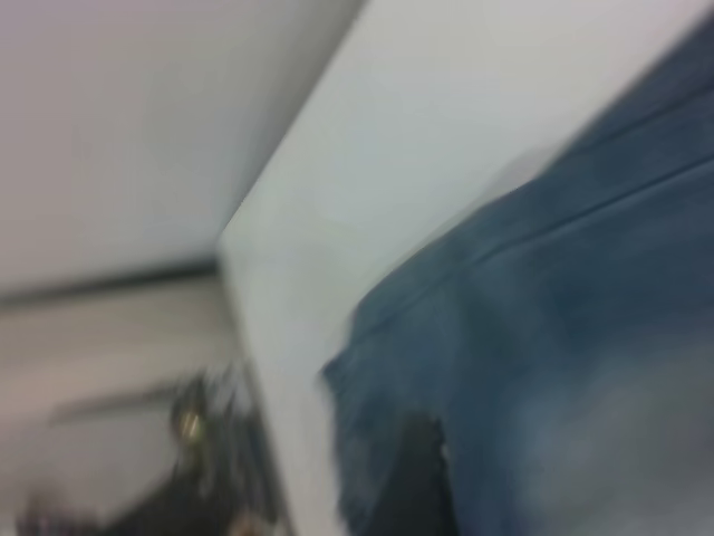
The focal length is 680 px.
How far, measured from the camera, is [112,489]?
286.3 centimetres

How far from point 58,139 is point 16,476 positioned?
2.66 meters

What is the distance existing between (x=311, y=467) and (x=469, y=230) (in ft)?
1.57

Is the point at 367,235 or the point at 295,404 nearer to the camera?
the point at 367,235

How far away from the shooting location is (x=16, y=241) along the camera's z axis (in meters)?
0.67

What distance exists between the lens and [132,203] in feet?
2.15

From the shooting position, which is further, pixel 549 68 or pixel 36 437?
pixel 36 437

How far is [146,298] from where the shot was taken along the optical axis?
0.92 m

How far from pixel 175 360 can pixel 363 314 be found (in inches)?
20.98

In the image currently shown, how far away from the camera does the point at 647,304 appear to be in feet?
0.82

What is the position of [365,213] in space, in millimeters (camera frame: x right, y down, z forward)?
(10, -42, 472)

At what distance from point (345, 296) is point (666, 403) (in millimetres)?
313

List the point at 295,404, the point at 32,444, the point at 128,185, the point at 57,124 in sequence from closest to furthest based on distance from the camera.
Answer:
the point at 57,124
the point at 128,185
the point at 295,404
the point at 32,444

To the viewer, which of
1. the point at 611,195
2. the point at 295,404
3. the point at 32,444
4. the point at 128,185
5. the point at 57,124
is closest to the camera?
the point at 611,195

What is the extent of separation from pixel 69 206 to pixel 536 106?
460 mm

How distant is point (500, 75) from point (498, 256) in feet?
0.27

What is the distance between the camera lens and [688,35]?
8.71 inches

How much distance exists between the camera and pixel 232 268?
859 mm

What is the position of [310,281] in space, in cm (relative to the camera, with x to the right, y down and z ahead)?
(-3.6, 0.7, 60.4)

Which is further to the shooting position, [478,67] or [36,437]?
[36,437]

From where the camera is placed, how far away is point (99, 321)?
88.3 cm

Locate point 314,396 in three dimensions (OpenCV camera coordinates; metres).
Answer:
(-0.037, 0.123, 0.676)

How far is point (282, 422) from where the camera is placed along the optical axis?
0.81 metres
